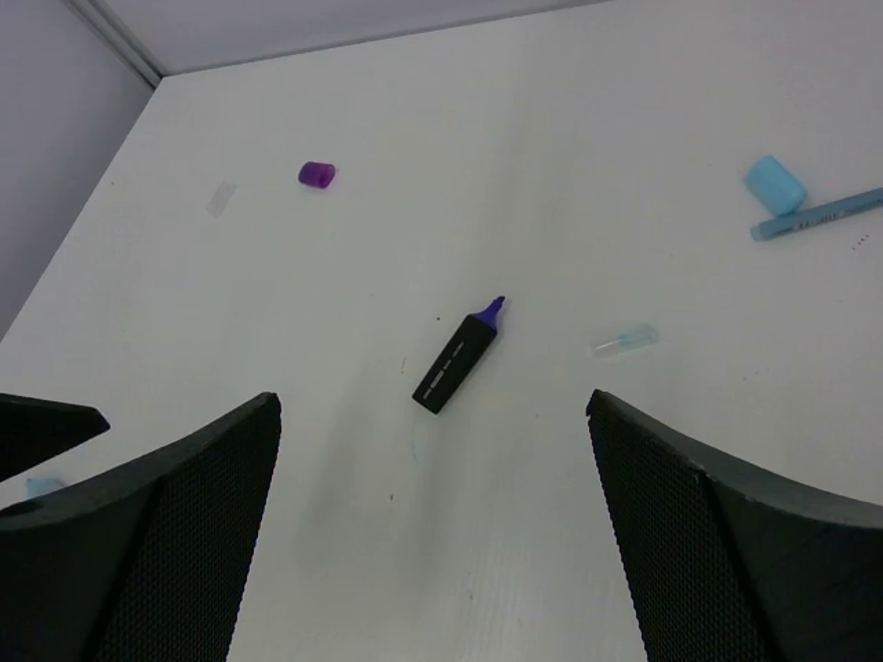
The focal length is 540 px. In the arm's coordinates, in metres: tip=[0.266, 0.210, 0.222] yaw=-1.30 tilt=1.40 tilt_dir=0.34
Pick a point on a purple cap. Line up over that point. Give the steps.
Purple cap: at (318, 175)
Where the gripper would land: (559, 532)
Offset right in the image ≈ -0.194 m
Offset up in the image ≈ 0.344 m
Image right, in the arm's axes = (cos(yaw), sin(yaw)) = (cos(-1.30), sin(-1.30)) = (0.267, -0.964)
Image up, in the arm's axes = (-sin(yaw), cos(yaw)) = (0.964, 0.267)
Move = offset right × image right + offset up × image up = -0.194 × (0.267, -0.964) + 0.344 × (0.964, 0.267) = (0.280, 0.279) m
Goal = tip + move = (0.266, 0.210) + (0.280, 0.279) = (0.546, 0.489) m
Distance to move = √(0.280² + 0.279²) = 0.395 m
Lined up already (within 0.02 m)? 0.395 ≥ 0.02, so no
